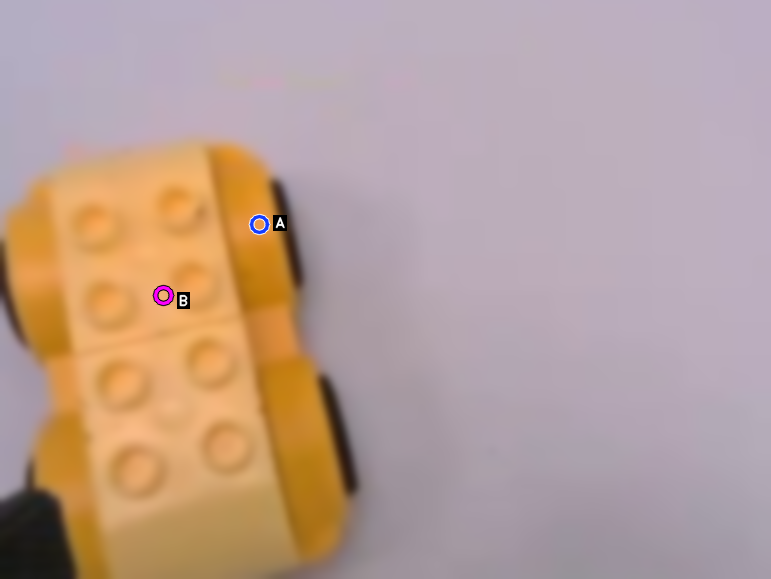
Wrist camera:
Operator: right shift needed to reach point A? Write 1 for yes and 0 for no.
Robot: 0
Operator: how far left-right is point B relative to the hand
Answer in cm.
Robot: Left: 5.7 cm.
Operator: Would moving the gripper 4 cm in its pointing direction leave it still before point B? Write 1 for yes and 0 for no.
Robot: 1
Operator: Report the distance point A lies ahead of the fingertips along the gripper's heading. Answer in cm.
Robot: 8.5 cm.
